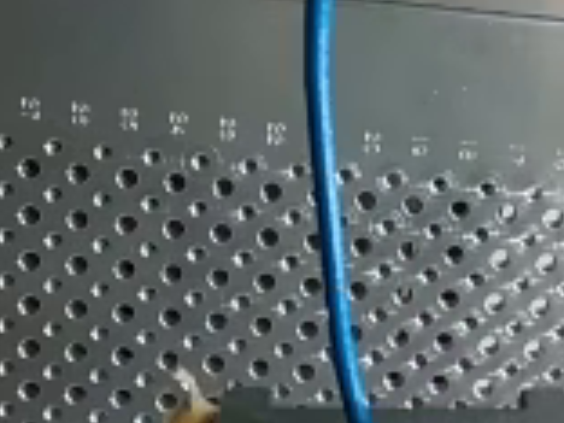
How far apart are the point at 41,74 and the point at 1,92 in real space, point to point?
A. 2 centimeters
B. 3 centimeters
A
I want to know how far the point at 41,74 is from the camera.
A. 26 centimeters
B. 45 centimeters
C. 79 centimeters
B
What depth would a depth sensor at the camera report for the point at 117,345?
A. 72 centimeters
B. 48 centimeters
B
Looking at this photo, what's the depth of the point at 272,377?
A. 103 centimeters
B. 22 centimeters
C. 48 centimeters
C
